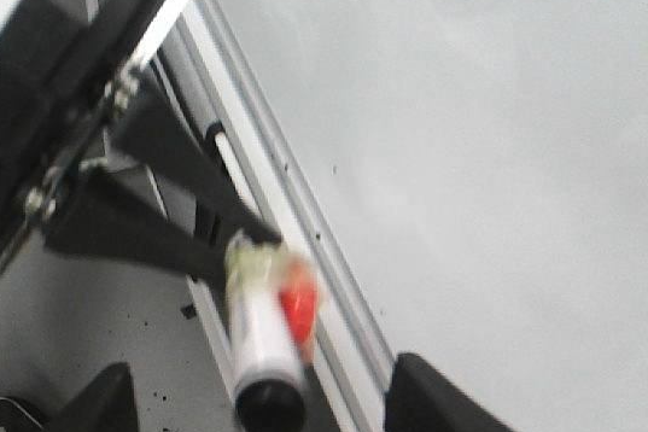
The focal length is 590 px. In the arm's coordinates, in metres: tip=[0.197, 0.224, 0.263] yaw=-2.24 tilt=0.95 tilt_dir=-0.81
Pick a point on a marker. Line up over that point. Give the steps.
Marker: pixel (263, 350)
Spot straight below the gripper: (270, 401)
Gap right in the picture ≈ -0.001 m
Gap up in the picture ≈ 0.011 m
Picture right, in the arm's axes = (cos(yaw), sin(yaw)) = (cos(-2.24), sin(-2.24)) = (-0.620, -0.784)
Picture up, in the arm's axes = (-sin(yaw), cos(yaw)) = (0.784, -0.620)
Move = gap right × picture right + gap up × picture up = -0.001 × (-0.620, -0.784) + 0.011 × (0.784, -0.620) = (0.009, -0.006) m
Goal = tip + move = (0.197, 0.224) + (0.009, -0.006) = (0.206, 0.218) m
Length of the move = √(0.009² + (-0.006)²) = 0.011 m
Lined up to begin with (within 0.02 m)? 0.011 < 0.02, so yes
